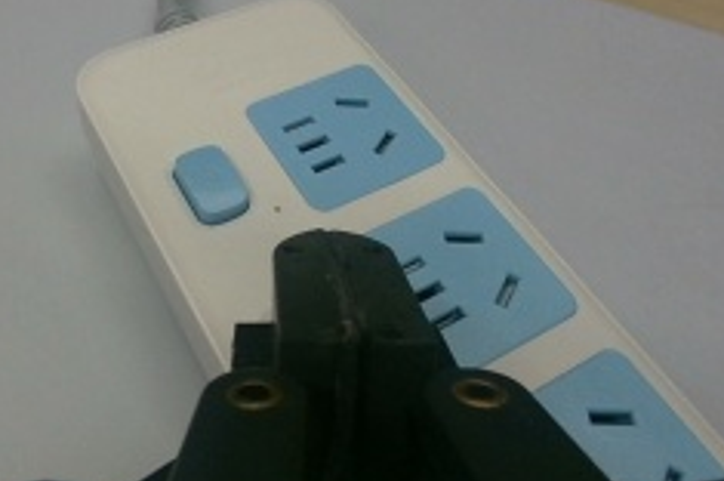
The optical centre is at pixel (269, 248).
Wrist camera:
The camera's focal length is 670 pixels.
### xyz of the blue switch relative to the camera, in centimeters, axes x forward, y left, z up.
13.8, 1.3, 1.5

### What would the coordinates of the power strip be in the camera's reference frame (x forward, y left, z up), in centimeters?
14.7, 0.1, 2.5

